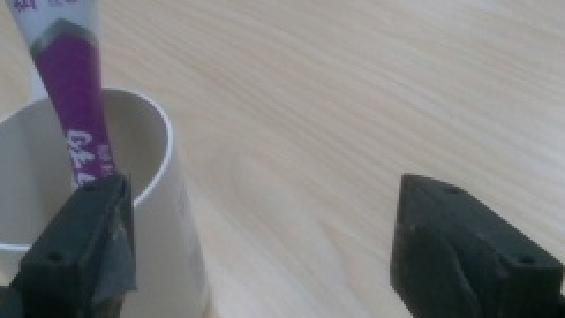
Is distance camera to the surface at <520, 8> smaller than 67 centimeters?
Yes.
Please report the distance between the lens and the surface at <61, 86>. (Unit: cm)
14.9 centimeters from the camera.
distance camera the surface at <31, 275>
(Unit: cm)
About 6.4 centimeters.
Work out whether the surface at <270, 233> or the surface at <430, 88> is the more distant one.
The surface at <430, 88> is the more distant one.
